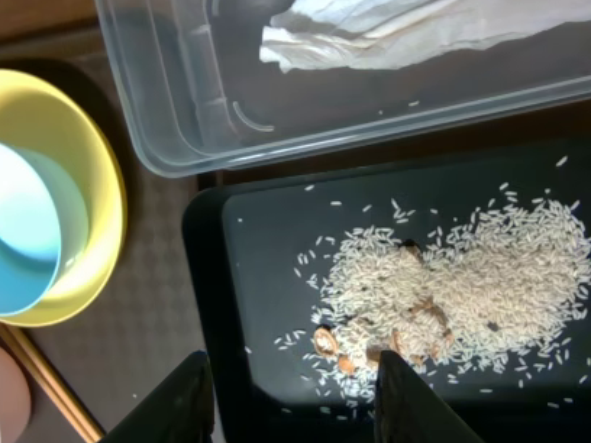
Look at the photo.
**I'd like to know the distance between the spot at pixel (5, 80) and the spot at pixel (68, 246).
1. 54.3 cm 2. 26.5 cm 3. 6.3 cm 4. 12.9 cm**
4

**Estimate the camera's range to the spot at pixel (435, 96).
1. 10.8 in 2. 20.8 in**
1

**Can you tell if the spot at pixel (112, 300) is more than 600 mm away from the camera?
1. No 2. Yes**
1

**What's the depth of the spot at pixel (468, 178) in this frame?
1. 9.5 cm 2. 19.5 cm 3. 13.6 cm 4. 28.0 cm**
4

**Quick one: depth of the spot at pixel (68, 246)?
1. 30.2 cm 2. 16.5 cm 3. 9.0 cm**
1

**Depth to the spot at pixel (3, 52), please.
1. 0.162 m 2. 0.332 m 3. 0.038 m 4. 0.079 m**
2

